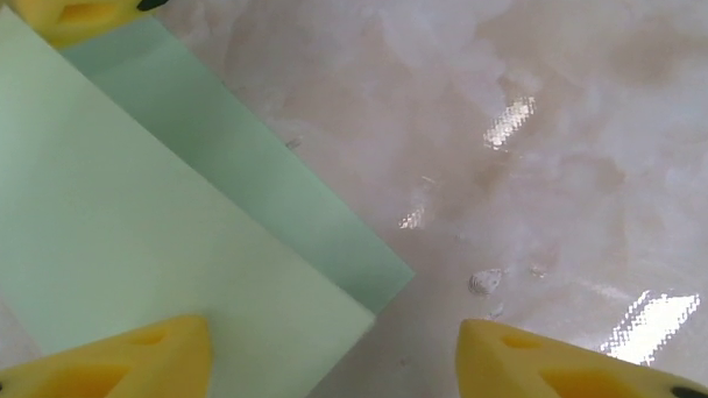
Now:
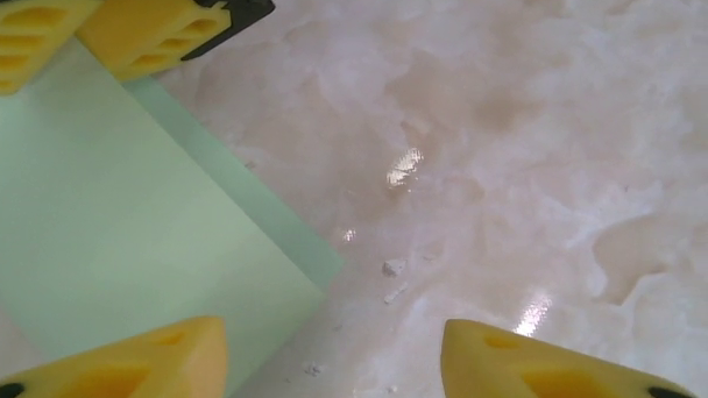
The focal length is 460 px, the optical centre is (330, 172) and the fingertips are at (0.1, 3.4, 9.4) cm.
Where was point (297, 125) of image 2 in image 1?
[354, 87]
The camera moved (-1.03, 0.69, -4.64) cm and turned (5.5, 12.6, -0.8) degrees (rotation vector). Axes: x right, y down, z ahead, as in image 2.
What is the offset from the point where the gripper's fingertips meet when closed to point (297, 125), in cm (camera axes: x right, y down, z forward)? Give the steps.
Match in image 1: (354, 87)
Lens distortion: small
Corrected for the turn = (354, 87) rotated by (-5.5, -12.6, 0.8) degrees = (253, 131)
Disparity in x = 253 - 297 = -44 px
Pixels from centre = 253 - 330 = -77 px
Depth = (focal length × move right - pixels from centre × move ahead) / disparity = (460 × (-1.03) - (-77) × (-4.64)) / (-44) = (-473.8 - 357.28) / (-44) = -831.08 / (-44) = 18.9 cm
Right of the camera = (x - centre x) × depth / focal length = (297 - 330) × 18.9 / 460 = -1.4 cm
Down from the camera = (y - centre y) × depth / focal length = (125 - 172) × 18.9 / 460 = -1.9 cm
Offset = (right, down, depth) - fingertips = (-1.4, -1.9, 18.9) - (0.1, 3.4, 9.4) = (-1.5, -5.3, 9.5) cm
Is that point where the fingertips would close? no
